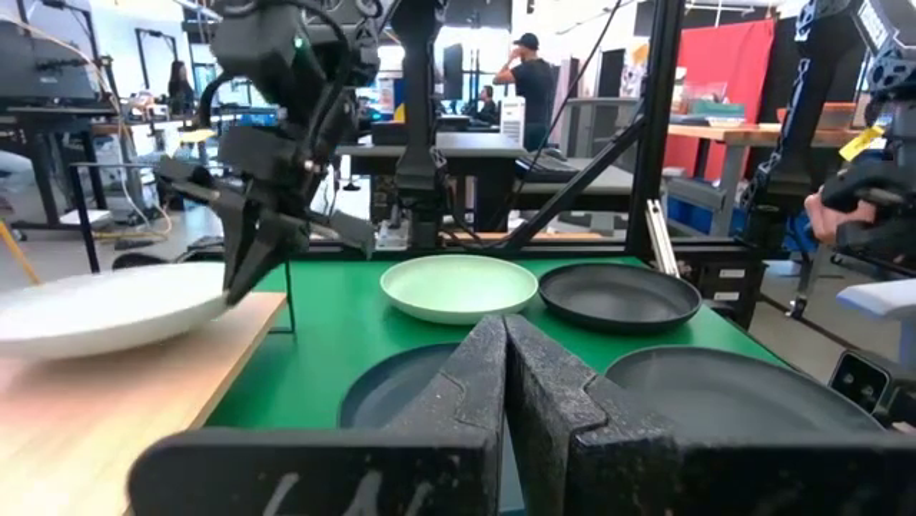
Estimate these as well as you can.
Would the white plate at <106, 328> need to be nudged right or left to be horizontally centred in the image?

Right

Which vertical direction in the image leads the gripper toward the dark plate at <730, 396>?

Down

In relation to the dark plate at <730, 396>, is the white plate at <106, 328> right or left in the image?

Left

